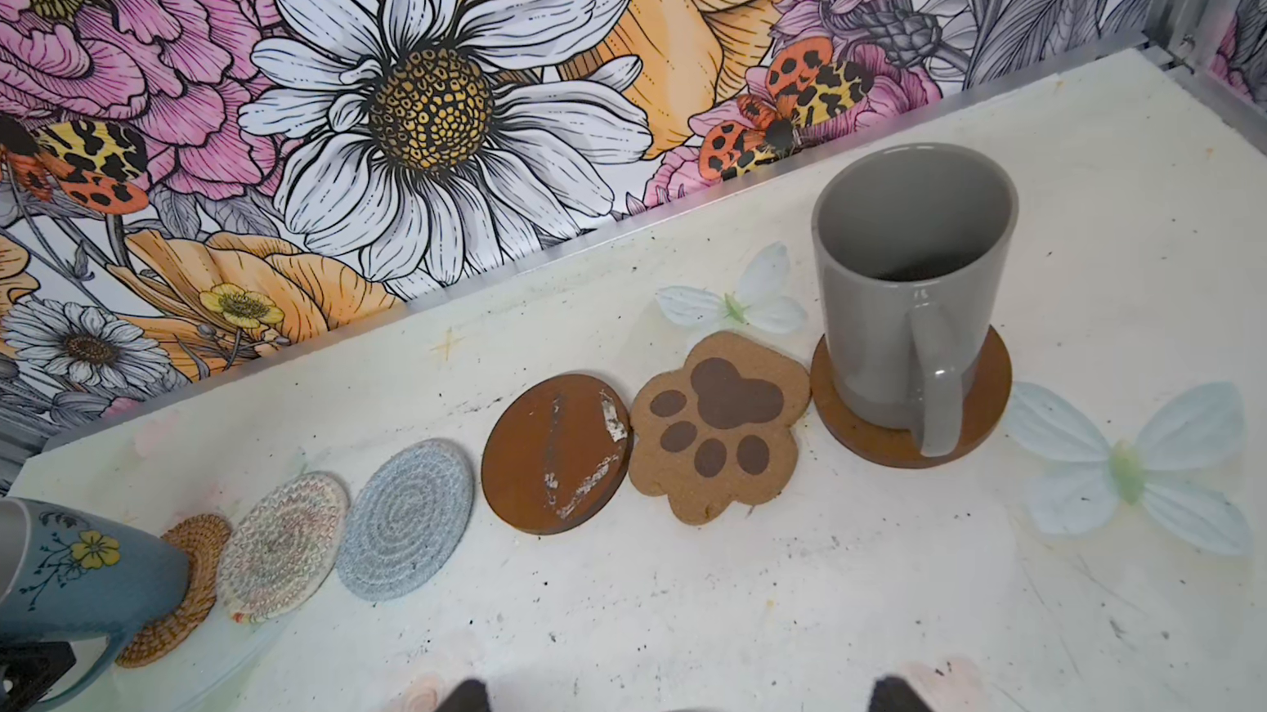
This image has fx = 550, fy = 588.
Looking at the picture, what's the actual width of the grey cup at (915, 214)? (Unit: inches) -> 3.0
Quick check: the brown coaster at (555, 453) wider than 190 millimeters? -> Nope.
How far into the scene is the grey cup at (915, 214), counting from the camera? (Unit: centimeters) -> 27.0
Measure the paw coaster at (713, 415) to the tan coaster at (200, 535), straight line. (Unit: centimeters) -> 43.1
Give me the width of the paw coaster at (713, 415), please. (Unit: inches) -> 4.6
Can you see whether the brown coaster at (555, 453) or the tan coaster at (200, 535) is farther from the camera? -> tan coaster
